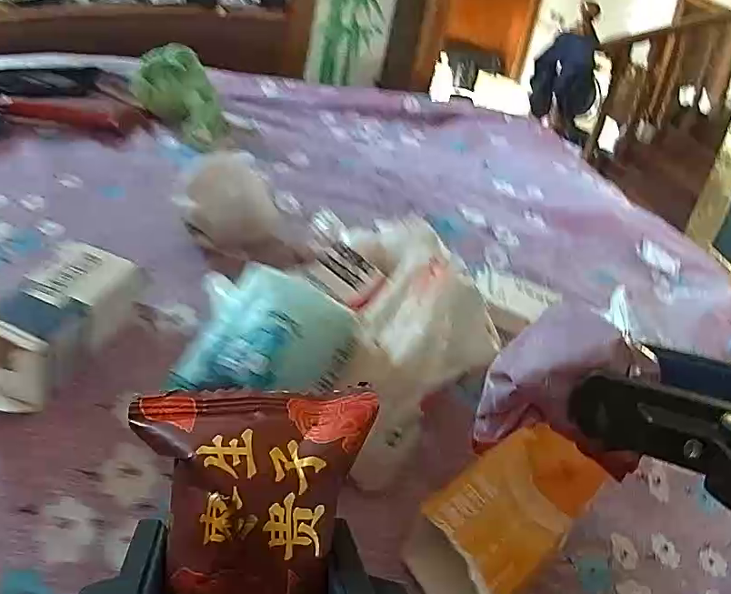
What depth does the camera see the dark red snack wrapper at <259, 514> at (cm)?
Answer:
The distance between the lens and the dark red snack wrapper at <259, 514> is 9.4 cm.
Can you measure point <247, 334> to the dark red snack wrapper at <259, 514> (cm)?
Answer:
The direct distance between point <247, 334> and the dark red snack wrapper at <259, 514> works out to 11.7 cm.
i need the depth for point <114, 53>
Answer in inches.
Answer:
From the viewpoint of this photo, point <114, 53> is 29.8 in away.
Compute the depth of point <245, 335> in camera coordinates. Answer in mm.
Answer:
Seen from the camera, point <245, 335> lies at a depth of 205 mm.
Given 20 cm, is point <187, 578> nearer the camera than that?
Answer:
Yes
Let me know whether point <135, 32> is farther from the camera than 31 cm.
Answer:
Yes
